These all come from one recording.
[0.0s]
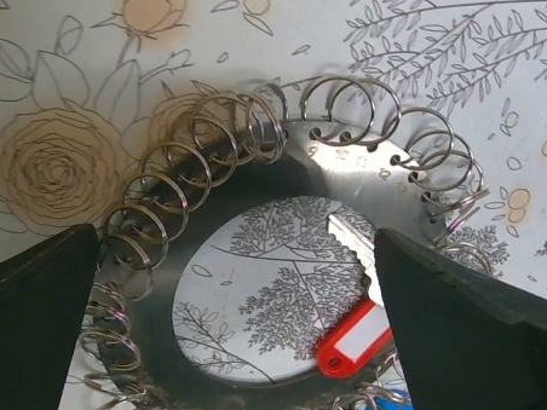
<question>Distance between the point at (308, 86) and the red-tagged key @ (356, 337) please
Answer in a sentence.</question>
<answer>The actual distance between the point at (308, 86) and the red-tagged key @ (356, 337) is close to 11.0 centimetres.</answer>
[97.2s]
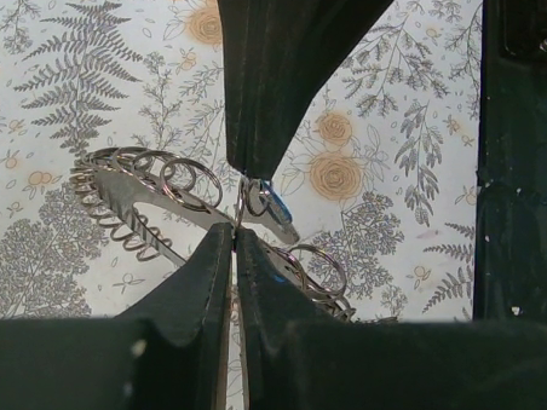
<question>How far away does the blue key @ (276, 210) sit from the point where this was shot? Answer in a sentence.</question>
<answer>The camera sees the blue key @ (276, 210) at a depth of 15.4 centimetres.</answer>
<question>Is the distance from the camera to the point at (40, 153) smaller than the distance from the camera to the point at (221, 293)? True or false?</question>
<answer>False</answer>
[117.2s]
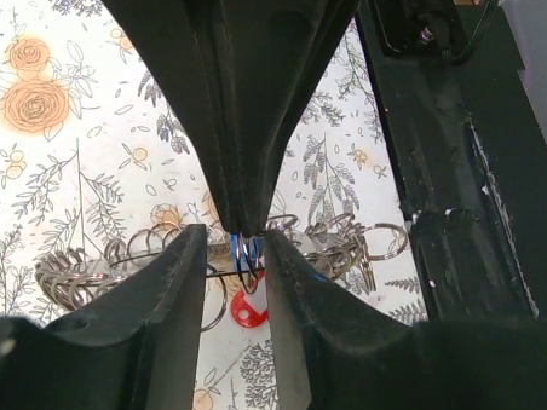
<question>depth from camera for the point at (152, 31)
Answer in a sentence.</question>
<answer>In this image, the depth of the point at (152, 31) is roughly 8.7 centimetres.</answer>
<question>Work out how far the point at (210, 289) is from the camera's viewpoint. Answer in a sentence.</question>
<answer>By my estimate, the point at (210, 289) is 27.8 centimetres from the camera.</answer>
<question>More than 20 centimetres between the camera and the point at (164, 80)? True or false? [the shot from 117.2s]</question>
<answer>False</answer>
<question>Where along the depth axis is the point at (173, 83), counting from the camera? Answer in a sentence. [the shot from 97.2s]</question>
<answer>The depth at the point at (173, 83) is 38.0 centimetres.</answer>
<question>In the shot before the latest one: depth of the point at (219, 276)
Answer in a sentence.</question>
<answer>The image puts the point at (219, 276) at a depth of 10.1 centimetres.</answer>
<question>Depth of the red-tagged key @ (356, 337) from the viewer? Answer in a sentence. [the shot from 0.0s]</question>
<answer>The red-tagged key @ (356, 337) appears at a camera distance of 20.5 centimetres.</answer>
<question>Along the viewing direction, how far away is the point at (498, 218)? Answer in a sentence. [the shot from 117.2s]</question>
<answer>From where the picture was taken, the point at (498, 218) is about 33.1 centimetres away.</answer>
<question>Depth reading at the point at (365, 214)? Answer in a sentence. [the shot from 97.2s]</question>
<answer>From where the picture was taken, the point at (365, 214) is about 35.5 centimetres away.</answer>
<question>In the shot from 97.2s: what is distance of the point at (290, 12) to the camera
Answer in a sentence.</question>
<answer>The point at (290, 12) sits 10.1 centimetres from the camera.</answer>
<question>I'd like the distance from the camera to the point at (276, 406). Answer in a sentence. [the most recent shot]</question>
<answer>In camera coordinates, the point at (276, 406) has a depth of 26.4 centimetres.</answer>
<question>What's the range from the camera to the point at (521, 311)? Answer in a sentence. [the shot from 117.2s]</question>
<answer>The point at (521, 311) appears at a camera distance of 31.1 centimetres.</answer>
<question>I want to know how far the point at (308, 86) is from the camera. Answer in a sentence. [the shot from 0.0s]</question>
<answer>The estimated depth of the point at (308, 86) from the camera is 15.2 centimetres.</answer>
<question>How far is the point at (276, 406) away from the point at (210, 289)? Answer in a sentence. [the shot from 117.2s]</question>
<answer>The point at (276, 406) and the point at (210, 289) sit about 7.3 centimetres from each other.</answer>
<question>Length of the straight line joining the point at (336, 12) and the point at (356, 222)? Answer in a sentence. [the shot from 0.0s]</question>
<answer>The distance of the point at (336, 12) from the point at (356, 222) is about 7.7 centimetres.</answer>
